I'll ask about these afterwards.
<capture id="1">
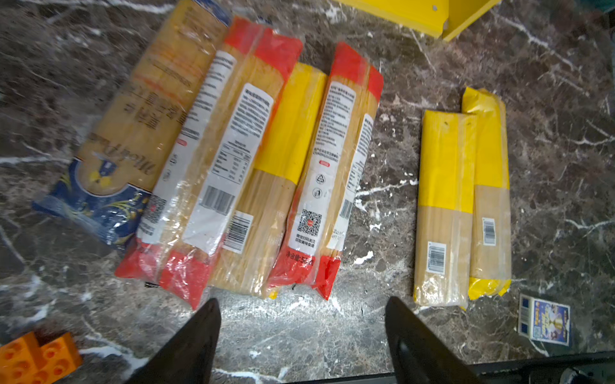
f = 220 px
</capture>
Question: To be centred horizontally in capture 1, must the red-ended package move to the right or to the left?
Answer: Right.

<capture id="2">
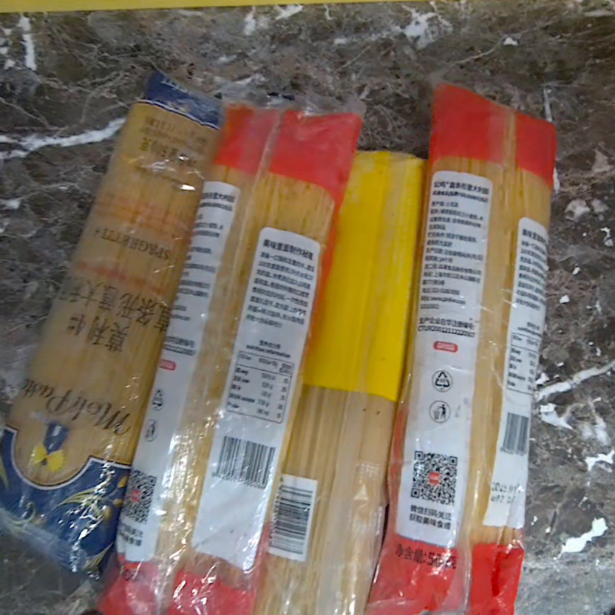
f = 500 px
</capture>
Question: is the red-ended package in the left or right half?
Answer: Right.

